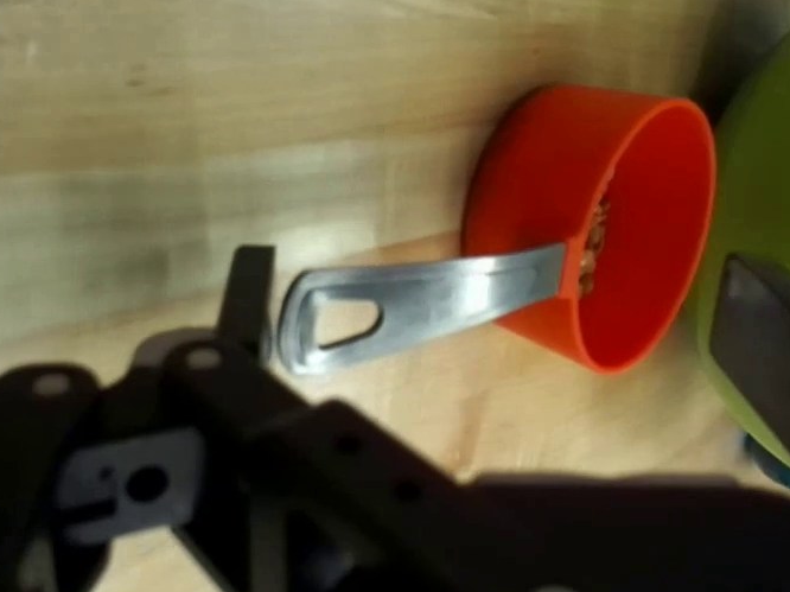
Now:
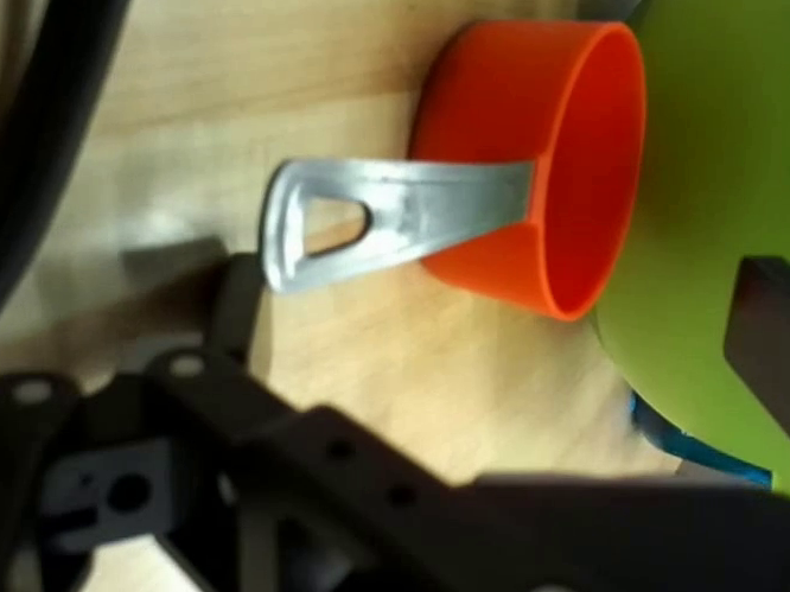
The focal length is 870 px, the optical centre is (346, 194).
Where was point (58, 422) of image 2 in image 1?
on the gripper
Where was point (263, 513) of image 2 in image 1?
on the gripper
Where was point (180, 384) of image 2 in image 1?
on the gripper
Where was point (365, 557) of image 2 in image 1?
on the gripper
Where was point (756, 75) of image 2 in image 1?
out of view
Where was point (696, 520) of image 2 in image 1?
on the gripper
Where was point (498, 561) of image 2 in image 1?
on the gripper
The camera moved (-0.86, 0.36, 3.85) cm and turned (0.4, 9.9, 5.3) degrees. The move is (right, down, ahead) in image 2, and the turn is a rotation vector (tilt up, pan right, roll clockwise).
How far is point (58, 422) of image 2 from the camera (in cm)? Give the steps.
In image 1: it moves with the camera, so can't triangulate
Depth ~ 10.1 cm
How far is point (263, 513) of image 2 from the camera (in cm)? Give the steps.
In image 1: it moves with the camera, so can't triangulate
Depth ~ 9.4 cm
